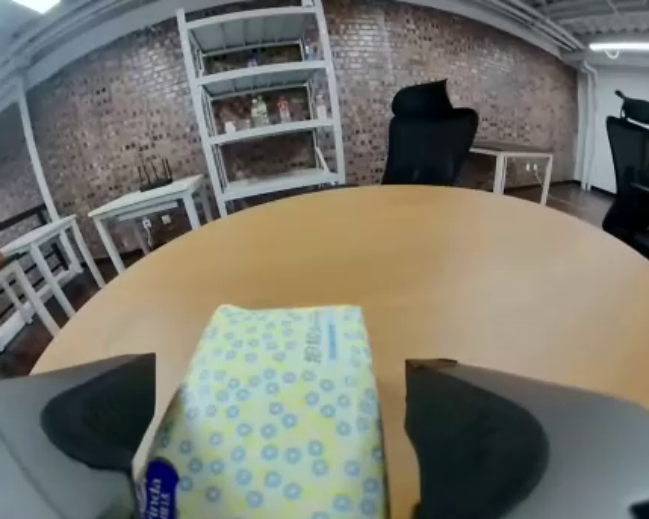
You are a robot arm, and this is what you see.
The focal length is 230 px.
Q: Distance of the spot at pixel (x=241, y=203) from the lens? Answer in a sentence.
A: Measured from the camera, the spot at pixel (x=241, y=203) is 207 centimetres away.
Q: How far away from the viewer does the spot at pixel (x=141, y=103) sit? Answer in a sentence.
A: The scene depth at the spot at pixel (x=141, y=103) is 135 centimetres.
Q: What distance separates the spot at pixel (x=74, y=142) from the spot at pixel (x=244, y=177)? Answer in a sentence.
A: In the real scene, the spot at pixel (x=74, y=142) and the spot at pixel (x=244, y=177) are separated by 185 centimetres, point to point.
